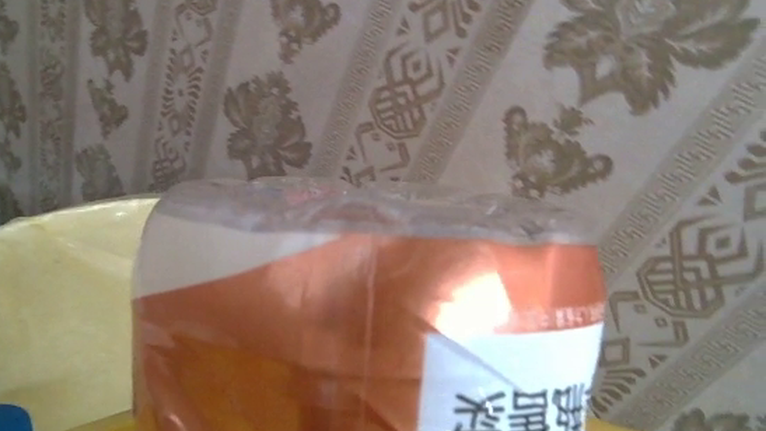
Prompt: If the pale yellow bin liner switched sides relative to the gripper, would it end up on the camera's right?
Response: Yes.

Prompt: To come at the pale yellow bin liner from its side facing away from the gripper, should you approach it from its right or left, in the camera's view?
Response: Left.

